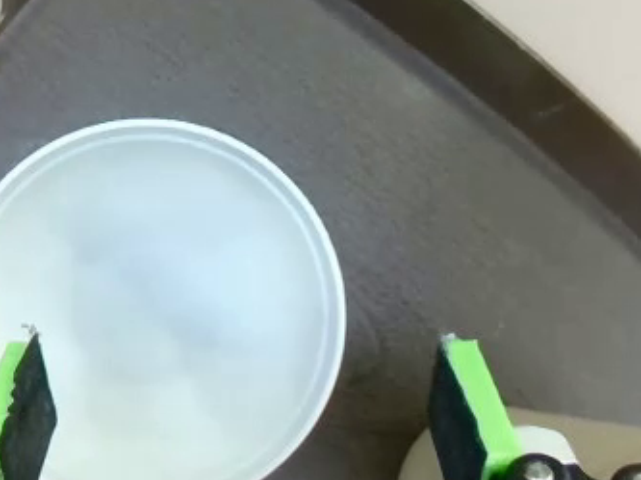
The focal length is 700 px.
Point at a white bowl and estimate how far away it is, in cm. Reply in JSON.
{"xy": [172, 268], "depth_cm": 23.3}
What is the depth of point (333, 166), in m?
0.261
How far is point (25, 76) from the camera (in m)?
0.251
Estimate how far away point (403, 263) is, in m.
0.259
